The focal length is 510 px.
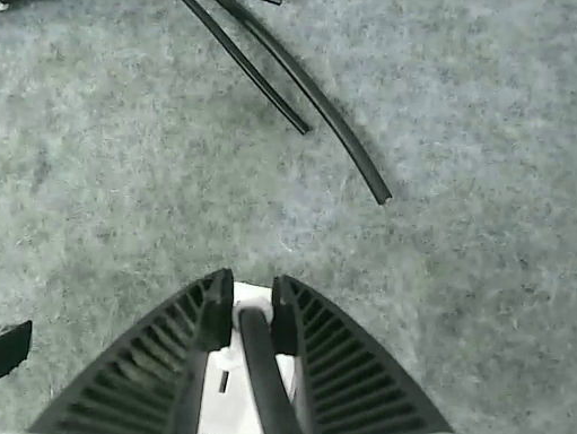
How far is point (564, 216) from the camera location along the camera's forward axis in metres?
0.17

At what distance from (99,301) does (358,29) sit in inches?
5.65

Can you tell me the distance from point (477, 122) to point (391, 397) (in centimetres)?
12.3

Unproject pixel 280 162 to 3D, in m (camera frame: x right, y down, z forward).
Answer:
(-0.003, -0.021, 0.192)

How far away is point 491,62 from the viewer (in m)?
0.19

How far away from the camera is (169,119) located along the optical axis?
20.3 cm

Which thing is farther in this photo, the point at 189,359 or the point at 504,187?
the point at 504,187

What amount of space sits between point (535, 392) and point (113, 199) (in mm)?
163

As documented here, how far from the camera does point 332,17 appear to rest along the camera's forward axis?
199 mm

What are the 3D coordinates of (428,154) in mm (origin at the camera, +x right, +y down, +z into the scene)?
(50, -22, 184)

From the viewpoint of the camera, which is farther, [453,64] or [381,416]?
[453,64]

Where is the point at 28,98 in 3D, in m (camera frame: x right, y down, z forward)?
(-0.112, -0.051, 0.216)

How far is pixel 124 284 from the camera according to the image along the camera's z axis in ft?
0.64

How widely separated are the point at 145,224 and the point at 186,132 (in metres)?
0.04

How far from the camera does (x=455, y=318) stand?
17.3cm

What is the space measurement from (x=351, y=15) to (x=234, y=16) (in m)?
0.05

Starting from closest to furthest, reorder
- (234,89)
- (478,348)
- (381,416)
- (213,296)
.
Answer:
(381,416)
(213,296)
(478,348)
(234,89)

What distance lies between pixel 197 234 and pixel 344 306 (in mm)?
61

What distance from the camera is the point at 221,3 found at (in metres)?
0.20

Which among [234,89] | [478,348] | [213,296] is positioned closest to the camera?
[213,296]

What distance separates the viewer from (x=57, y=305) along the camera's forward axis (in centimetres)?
19.8

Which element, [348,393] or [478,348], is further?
[478,348]

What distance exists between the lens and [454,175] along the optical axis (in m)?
0.18
